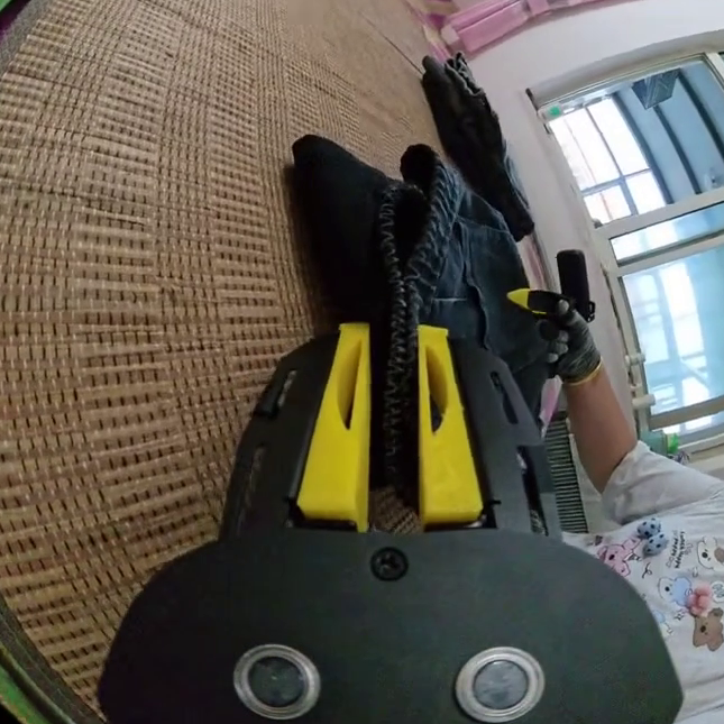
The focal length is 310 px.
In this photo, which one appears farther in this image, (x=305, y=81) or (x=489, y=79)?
(x=489, y=79)

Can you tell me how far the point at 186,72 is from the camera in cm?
14.3

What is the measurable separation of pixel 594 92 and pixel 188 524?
216.5cm

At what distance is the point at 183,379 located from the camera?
0.144 m

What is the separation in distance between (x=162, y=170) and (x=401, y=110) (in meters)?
0.415

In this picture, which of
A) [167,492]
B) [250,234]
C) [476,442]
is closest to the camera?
[476,442]

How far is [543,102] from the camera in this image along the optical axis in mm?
1093

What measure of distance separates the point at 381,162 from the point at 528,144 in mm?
1431

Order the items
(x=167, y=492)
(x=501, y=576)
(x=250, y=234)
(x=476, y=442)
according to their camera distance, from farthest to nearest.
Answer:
(x=250, y=234), (x=167, y=492), (x=476, y=442), (x=501, y=576)

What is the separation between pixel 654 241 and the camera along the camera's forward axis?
103.3cm

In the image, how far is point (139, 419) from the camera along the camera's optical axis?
124 mm

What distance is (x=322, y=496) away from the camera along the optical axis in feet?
0.226

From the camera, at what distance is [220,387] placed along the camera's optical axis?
0.158 m

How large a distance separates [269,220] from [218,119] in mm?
85

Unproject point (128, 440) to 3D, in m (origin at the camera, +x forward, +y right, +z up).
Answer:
(0.119, -0.103, -0.037)

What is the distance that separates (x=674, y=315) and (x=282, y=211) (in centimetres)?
180.2

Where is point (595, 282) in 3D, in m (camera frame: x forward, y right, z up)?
(1.163, 1.069, 0.344)

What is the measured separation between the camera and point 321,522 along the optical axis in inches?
2.65

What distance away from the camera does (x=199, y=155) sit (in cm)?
15.7

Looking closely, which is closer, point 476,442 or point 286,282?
point 476,442

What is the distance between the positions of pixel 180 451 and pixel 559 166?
1707 mm

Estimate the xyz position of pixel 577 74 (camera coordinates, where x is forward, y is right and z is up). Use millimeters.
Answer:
(907, 1060, 1436)

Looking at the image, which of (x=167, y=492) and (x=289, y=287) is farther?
(x=289, y=287)
